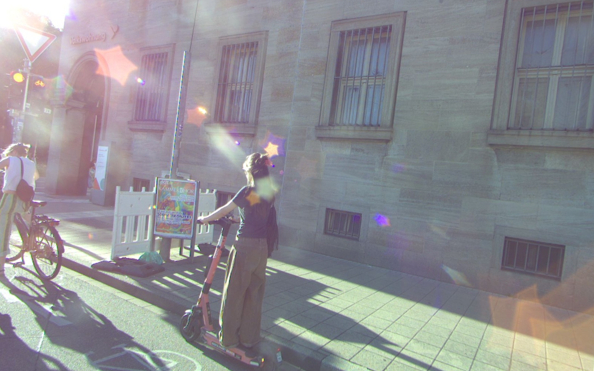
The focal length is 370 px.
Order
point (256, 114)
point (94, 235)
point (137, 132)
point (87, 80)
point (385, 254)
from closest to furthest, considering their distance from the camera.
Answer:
point (385, 254), point (94, 235), point (256, 114), point (137, 132), point (87, 80)

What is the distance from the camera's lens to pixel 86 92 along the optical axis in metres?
14.4

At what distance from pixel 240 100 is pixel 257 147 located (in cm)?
142

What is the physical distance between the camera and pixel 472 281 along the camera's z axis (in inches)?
241

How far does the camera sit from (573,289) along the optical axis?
535cm

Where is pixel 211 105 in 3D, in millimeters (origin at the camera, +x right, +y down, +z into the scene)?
(-2200, -1991, 9718)

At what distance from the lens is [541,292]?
220 inches

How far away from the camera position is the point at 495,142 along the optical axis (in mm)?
6009

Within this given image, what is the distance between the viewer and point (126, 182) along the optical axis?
1166cm

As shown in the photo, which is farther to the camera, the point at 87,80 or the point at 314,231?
the point at 87,80

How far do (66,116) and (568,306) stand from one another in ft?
51.5

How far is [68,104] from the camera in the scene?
1389 cm

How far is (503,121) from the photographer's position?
6014mm

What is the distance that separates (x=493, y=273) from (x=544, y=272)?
0.73 m

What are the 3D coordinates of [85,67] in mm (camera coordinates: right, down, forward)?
(-7576, -4084, 13691)

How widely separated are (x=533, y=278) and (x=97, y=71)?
48.8ft

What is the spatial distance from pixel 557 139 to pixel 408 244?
9.38ft

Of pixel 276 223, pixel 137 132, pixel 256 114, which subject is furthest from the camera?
pixel 137 132

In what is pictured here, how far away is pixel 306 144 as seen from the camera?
8.14 m

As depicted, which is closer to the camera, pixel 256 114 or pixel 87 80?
pixel 256 114

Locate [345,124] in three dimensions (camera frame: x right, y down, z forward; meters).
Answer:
(1.05, -1.24, 7.92)

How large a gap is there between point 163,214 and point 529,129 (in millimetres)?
5981

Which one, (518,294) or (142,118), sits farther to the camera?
(142,118)
